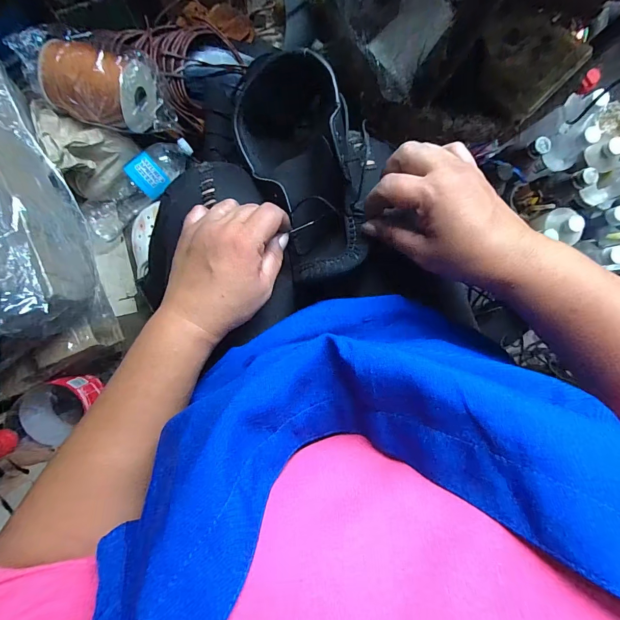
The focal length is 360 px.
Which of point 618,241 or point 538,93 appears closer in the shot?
point 538,93

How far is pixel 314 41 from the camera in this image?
686 mm

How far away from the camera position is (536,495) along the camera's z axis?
0.13 metres

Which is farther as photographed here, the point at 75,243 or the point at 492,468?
the point at 75,243

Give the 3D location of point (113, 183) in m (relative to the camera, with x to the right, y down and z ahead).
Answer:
(-0.370, -0.238, 0.675)

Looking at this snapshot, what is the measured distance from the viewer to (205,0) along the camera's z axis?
688mm

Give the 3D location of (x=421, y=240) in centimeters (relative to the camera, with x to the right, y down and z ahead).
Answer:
(8.3, -5.2, 26.8)

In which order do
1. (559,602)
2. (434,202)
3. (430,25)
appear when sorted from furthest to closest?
(430,25)
(434,202)
(559,602)

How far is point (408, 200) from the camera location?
257 mm

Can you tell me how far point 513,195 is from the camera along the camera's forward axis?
671 millimetres

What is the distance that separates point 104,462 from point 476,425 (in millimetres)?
235

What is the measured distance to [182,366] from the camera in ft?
0.88

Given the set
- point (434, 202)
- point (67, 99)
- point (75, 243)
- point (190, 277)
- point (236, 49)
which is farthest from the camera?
point (236, 49)

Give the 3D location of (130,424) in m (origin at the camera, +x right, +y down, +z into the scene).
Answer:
(-0.124, 0.080, 0.248)

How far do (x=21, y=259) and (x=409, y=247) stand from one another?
0.37 m

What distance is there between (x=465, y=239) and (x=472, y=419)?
0.473 feet

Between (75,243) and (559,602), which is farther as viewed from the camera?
(75,243)

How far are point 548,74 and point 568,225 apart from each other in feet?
0.97

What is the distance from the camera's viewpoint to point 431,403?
0.514 feet

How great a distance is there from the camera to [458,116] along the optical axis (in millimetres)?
485

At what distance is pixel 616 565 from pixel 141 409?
0.26m

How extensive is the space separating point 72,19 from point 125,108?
261 millimetres

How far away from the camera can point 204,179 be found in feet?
1.11
